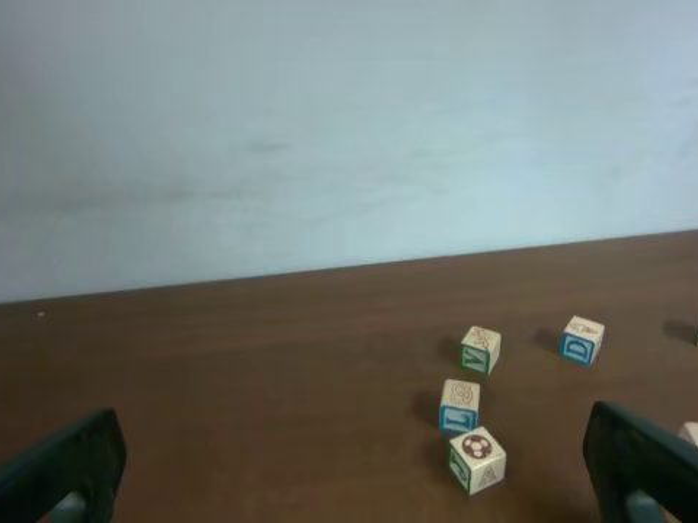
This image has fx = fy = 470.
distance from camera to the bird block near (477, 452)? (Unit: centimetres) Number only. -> 34.1
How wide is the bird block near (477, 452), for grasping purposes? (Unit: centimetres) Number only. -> 4.1
